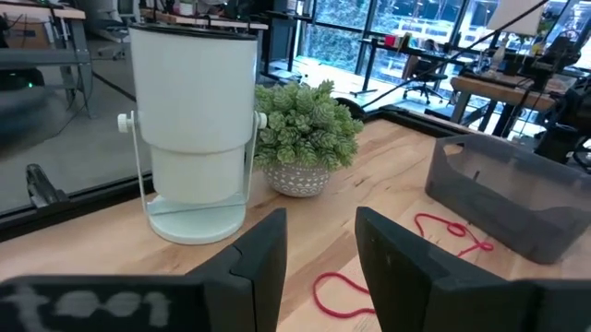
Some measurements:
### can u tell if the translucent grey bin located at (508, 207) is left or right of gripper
right

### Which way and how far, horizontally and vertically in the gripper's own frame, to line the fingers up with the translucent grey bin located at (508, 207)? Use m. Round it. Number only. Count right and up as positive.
[0.24, -0.11]

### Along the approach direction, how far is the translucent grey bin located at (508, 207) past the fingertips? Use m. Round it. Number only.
0.22

